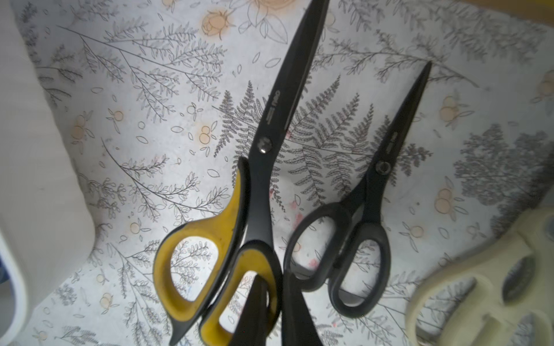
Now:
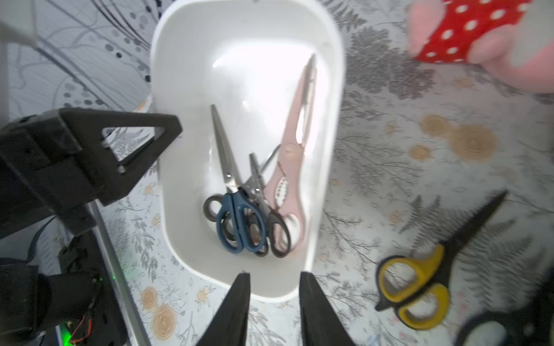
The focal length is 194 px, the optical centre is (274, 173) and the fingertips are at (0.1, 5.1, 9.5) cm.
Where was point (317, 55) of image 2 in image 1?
out of view
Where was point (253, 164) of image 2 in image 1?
out of view
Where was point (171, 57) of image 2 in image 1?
out of view
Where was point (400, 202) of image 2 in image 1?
[207, 111]
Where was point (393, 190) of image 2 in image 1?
[194, 96]
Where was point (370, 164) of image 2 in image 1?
[157, 68]
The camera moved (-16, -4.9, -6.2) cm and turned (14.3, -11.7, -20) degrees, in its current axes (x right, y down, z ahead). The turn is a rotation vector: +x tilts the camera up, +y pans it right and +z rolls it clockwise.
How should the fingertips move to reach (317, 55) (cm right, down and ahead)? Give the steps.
Same point in image 1: out of view, so can't triangulate
Depth: about 18.7 cm
Right of the camera: about 4.1 cm
Down from the camera: about -10.6 cm
From the fingertips = (right, down, depth) - fingertips = (4.1, -10.6, 18.7) - (0.1, 5.1, 9.5) = (4.0, -15.7, 9.2) cm
Between the fingers? no
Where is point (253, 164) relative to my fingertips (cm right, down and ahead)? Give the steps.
Same point in image 1: out of view, so can't triangulate
Depth: about 22.8 cm
Right of the camera: about -2.5 cm
Down from the camera: about -0.9 cm
From the fingertips = (right, down, depth) - fingertips = (-2.5, -0.9, 22.8) - (0.1, 5.1, 9.5) = (-2.6, -6.0, 13.3) cm
Between the fingers? no
